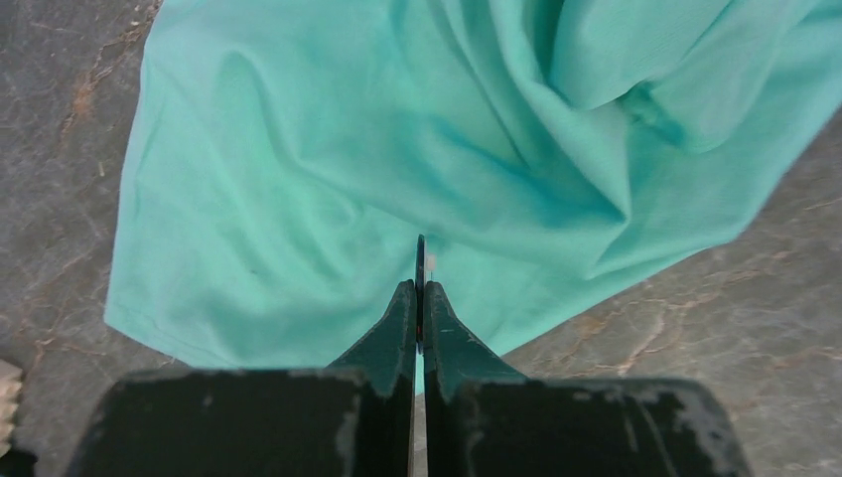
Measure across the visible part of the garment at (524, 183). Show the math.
Real span ~ 29.9 cm
Opposite edges: (122, 183), (775, 183)
Span in the image = 775 - 122 = 653 px
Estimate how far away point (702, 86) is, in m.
0.143
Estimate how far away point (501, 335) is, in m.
0.203
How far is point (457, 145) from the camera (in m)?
0.186
